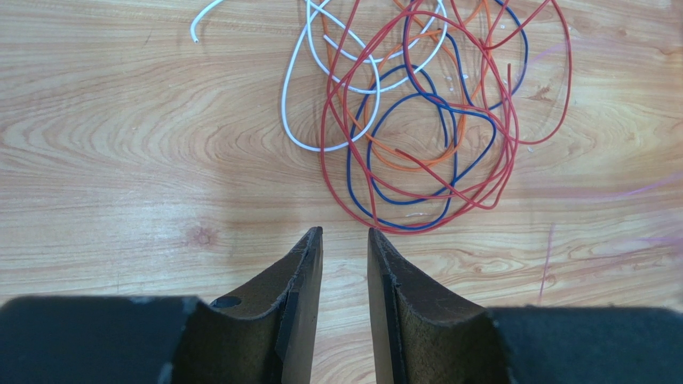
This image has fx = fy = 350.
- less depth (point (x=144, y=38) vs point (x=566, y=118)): point (x=144, y=38)
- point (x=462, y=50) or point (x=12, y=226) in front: point (x=12, y=226)
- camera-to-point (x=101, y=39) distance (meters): 0.168
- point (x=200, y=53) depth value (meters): 0.183
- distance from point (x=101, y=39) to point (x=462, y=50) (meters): 0.215
